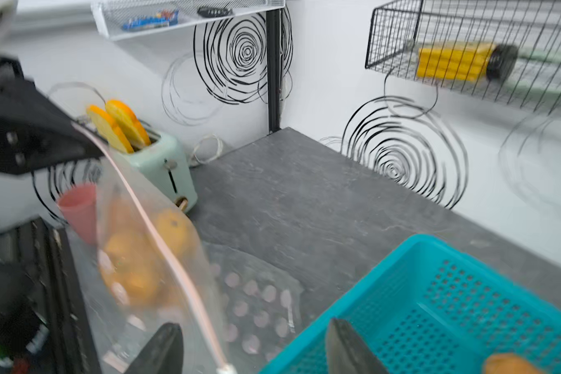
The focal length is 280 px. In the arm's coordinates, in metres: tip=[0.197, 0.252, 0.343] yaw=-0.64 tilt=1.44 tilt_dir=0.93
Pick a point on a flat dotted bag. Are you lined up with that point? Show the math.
Flat dotted bag: pixel (252, 306)
Where the gripper would land if lowered vertically: below the picture
Error right in the picture ≈ -0.019 m
Error up in the picture ≈ 0.216 m
Picture right, in the arm's axes = (cos(yaw), sin(yaw)) = (cos(-0.64), sin(-0.64)) = (0.802, -0.597)
Picture up, in the arm's axes = (-sin(yaw), cos(yaw)) = (0.597, 0.802)
Move = error right · picture right + error up · picture up = -0.019 · (0.802, -0.597) + 0.216 · (0.597, 0.802) = (0.114, 0.185) m
New position = tip + move = (0.197, 0.252) + (0.114, 0.185) = (0.311, 0.437) m
Distance to move = √(0.114² + 0.185²) = 0.217 m
Lined up (within 0.02 m)? 0.217 ≥ 0.02, so no
